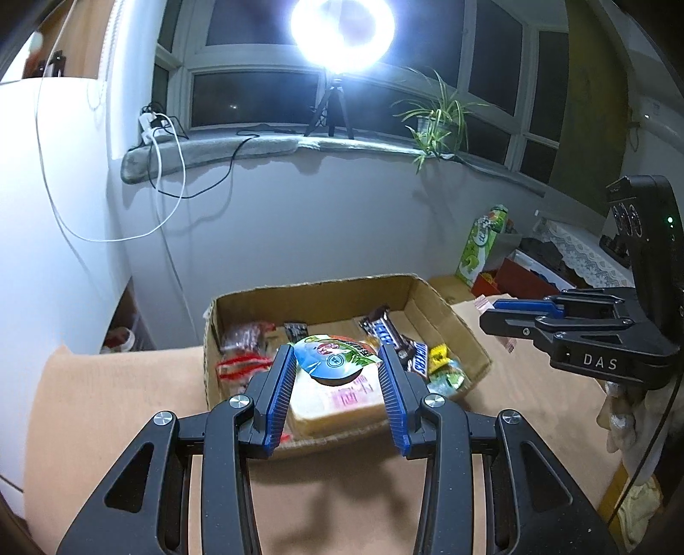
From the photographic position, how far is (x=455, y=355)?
27.5 centimetres

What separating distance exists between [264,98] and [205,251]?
0.937m

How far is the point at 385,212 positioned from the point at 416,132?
24.3 centimetres

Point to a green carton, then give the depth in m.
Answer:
(483, 243), 0.827 m

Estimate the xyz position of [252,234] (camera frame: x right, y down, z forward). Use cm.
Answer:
(-21.1, -12.4, 62.9)

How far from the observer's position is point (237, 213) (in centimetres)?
58.6

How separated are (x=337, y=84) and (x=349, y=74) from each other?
74.4cm

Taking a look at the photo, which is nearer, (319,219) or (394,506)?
(394,506)

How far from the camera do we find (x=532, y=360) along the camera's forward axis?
308mm

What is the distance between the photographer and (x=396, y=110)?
1222 mm

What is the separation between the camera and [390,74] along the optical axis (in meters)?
1.067

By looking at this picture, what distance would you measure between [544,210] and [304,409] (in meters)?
1.331

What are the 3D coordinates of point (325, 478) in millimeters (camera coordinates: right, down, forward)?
(-10, 166, 179)

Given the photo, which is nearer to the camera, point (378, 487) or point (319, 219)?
point (378, 487)

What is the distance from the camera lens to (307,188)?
0.608 meters

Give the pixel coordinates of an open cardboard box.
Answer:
(444, 311)

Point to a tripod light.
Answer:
[342, 38]

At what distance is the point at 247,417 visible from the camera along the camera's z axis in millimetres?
72

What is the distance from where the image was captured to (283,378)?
0.310 feet

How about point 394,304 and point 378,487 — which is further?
point 394,304
